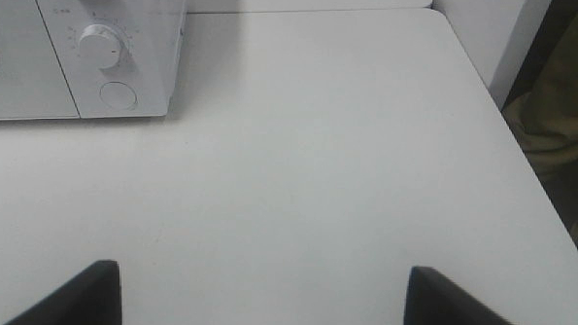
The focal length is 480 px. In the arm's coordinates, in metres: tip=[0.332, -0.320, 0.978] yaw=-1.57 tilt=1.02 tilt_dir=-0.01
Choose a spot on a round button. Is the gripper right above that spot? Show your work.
Round button: at (119, 96)
Spot straight below the gripper: below the image
Offset right in the image ≈ -0.141 m
Offset up in the image ≈ 0.319 m
Image right, in the arm's axes = (cos(yaw), sin(yaw)) = (cos(-1.57), sin(-1.57)) = (0.001, -1.000)
Image up, in the arm's axes = (-sin(yaw), cos(yaw)) = (1.000, 0.001)
Move = offset right · image right + offset up · image up = -0.141 · (0.001, -1.000) + 0.319 · (1.000, 0.001) = (0.319, 0.141) m
Goal = tip + move = (0.332, -0.320) + (0.319, 0.141) = (0.651, -0.179) m
Distance to move = √(0.319² + 0.141²) = 0.349 m
Lined up (within 0.02 m)? 0.349 ≥ 0.02, so no
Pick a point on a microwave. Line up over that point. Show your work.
Microwave: at (65, 35)
Spot straight below the gripper: below the image
Offset right in the image ≈ -0.175 m
Offset up in the image ≈ 0.324 m
Image right, in the arm's axes = (cos(yaw), sin(yaw)) = (cos(-1.57), sin(-1.57)) = (0.001, -1.000)
Image up, in the arm's axes = (-sin(yaw), cos(yaw)) = (1.000, 0.001)
Move = offset right · image right + offset up · image up = -0.175 · (0.001, -1.000) + 0.324 · (1.000, 0.001) = (0.324, 0.175) m
Goal = tip + move = (0.332, -0.320) + (0.324, 0.175) = (0.656, -0.145) m
Distance to move = √(0.324² + 0.175²) = 0.368 m
Lined up already (within 0.02 m)? 0.368 ≥ 0.02, so no
